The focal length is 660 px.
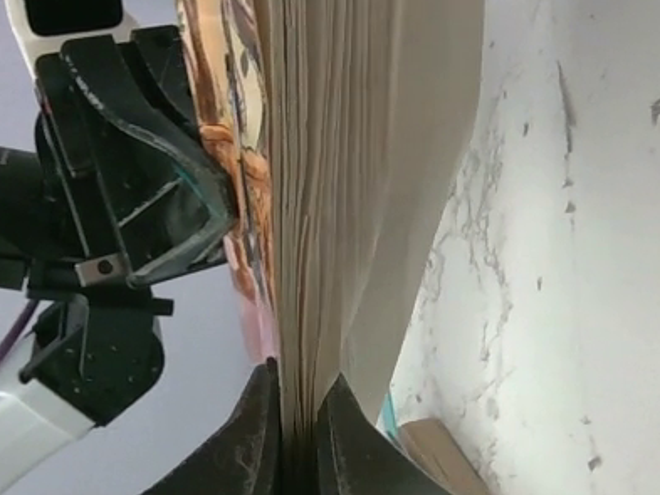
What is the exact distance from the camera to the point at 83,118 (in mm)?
258

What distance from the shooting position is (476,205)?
1.266 feet

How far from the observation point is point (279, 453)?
0.100 meters

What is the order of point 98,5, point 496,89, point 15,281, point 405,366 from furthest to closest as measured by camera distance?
point 405,366 > point 496,89 > point 15,281 > point 98,5

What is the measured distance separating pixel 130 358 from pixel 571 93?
0.259 metres

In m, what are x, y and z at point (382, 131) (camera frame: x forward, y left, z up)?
(0.117, -0.009, 0.020)

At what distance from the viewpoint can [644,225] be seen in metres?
0.267

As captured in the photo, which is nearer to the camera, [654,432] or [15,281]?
[654,432]

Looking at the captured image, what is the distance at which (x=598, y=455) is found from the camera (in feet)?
0.954

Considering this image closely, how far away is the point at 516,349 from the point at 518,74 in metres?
0.143

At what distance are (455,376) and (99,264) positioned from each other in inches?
9.33

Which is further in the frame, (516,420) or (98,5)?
(516,420)

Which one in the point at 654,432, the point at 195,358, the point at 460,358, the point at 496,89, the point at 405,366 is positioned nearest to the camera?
the point at 654,432

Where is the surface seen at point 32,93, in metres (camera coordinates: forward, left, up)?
(0.835, 0.379, 0.197)

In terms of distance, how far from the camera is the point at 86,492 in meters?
0.807

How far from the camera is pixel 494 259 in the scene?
36.7cm

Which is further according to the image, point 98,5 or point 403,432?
point 403,432

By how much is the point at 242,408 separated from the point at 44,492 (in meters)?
0.811

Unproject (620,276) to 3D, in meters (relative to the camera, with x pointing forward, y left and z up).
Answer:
(0.278, -0.122, -0.012)

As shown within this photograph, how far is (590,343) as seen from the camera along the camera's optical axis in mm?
296

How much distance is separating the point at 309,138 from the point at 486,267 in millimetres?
284

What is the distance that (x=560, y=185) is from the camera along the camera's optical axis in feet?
1.031

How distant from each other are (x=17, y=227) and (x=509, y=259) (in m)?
0.253
